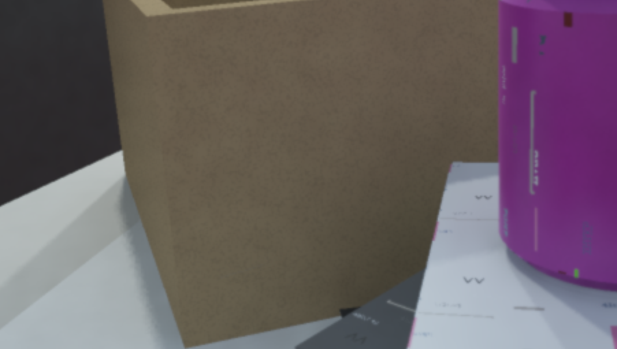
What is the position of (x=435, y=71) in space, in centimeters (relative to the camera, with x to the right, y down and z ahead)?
(6.5, -5.2, 44.5)

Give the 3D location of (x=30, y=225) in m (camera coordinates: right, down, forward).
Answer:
(-0.198, 0.036, 0.627)

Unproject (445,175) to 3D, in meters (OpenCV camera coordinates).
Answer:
(0.073, 0.001, 0.465)

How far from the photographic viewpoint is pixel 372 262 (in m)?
0.467

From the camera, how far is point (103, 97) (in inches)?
45.07

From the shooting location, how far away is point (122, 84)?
23.69 inches

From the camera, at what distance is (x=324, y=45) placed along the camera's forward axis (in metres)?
0.423

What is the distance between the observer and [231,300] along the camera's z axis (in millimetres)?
450

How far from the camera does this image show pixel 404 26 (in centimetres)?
43.2

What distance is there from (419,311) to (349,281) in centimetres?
18.2

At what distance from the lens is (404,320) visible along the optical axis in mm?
317

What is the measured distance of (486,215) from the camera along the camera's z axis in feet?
1.173

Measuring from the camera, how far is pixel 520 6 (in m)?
0.278
